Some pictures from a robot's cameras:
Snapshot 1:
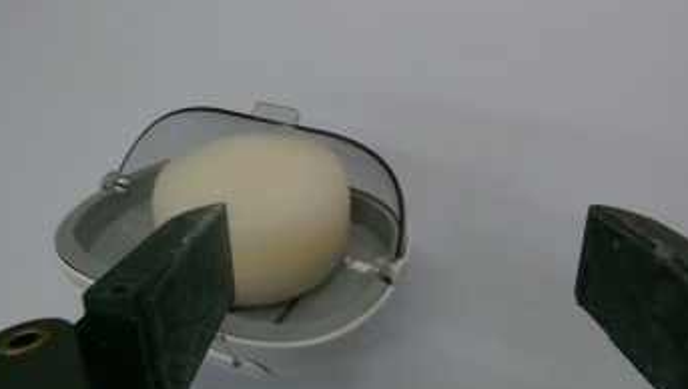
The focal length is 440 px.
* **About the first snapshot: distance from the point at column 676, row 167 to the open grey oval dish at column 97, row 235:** 0.244 m
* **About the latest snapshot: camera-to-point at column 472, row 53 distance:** 0.244 m
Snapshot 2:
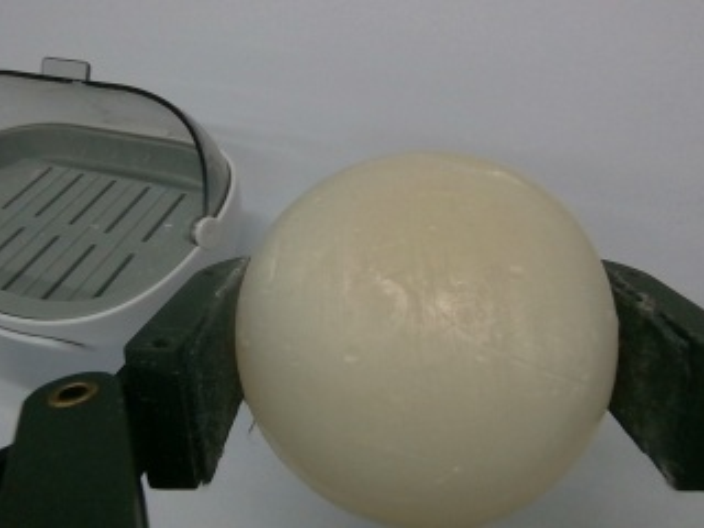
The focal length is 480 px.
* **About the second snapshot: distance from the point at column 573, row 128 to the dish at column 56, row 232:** 0.205 m
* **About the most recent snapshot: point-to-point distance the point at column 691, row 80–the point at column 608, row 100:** 0.036 m
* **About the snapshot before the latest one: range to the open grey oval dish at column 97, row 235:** 0.175 m
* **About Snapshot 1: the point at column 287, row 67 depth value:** 0.272 m
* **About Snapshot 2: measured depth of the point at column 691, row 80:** 0.194 m
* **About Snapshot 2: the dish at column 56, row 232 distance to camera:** 0.177 m
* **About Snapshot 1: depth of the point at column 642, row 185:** 0.181 m
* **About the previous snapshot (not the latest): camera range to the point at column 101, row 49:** 0.329 m
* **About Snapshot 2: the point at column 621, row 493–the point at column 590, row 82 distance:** 0.165 m
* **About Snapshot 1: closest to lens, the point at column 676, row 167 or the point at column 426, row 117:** the point at column 676, row 167
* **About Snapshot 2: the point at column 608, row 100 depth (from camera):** 0.198 m
